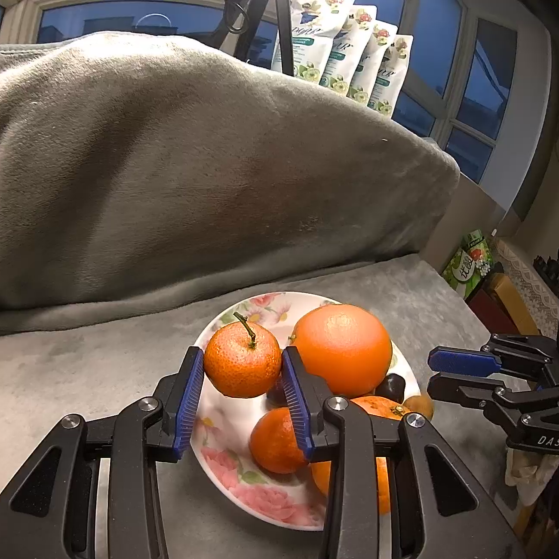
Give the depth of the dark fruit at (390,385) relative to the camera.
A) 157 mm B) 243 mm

A

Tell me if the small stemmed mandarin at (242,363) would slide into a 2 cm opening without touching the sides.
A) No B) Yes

A

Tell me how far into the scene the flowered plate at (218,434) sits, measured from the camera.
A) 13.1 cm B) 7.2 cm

A

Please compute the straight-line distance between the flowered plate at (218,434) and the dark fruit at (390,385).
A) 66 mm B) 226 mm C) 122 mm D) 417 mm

C

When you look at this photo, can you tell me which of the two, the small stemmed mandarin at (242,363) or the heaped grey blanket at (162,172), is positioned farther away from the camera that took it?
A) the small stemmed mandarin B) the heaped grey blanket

B

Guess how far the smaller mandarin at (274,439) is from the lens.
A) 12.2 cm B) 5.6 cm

A

